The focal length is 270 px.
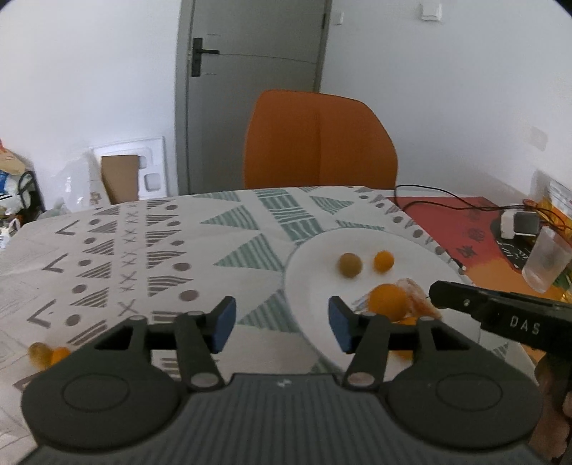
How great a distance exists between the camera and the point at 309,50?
134.4cm

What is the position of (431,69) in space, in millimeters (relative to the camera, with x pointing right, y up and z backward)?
(570, 658, -753)

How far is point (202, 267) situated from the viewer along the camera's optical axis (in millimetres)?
283

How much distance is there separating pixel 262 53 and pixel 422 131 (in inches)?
40.00

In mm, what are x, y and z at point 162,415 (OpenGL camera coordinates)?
(-26, -38, -44)

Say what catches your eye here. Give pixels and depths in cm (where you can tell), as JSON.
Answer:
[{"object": "table", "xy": [150, 250], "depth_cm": 29.5}, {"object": "small round fruit", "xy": [350, 265], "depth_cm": 28.6}, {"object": "plate", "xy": [304, 265], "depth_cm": 26.7}, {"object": "cup", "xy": [545, 265]}, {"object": "chair", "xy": [318, 140], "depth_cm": 72.2}, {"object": "bigger orange", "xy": [388, 302], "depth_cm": 22.2}]

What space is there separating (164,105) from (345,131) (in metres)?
1.109

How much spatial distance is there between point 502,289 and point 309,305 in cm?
33.6

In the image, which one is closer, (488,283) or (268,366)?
(268,366)

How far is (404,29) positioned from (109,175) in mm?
1727

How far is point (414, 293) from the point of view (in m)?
0.254

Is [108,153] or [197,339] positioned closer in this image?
[197,339]

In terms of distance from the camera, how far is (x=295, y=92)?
26.05 inches

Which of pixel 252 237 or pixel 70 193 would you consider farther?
pixel 70 193

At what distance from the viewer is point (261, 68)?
1.331 metres

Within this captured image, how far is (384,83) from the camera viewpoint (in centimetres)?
101.4

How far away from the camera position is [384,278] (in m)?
0.294

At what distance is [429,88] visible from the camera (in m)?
0.798
